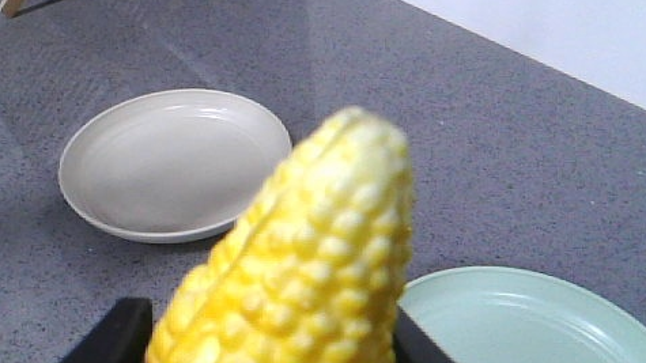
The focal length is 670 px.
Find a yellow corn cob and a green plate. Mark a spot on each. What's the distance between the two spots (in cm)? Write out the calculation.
Yellow corn cob: at (269, 360), depth ≈ 8.3 cm
Green plate: at (569, 360), depth ≈ 42.6 cm
Gap in the image plane ≈ 21.3 cm
Depth gap = 42.6 - 8.3 = 34.3 cm
Distance = √(gap in the image plane² + depth gap²) = √(21.3² + 34.3²) = 40.4 cm
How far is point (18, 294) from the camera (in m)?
0.524
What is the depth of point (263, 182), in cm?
59.1
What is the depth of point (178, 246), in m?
0.547
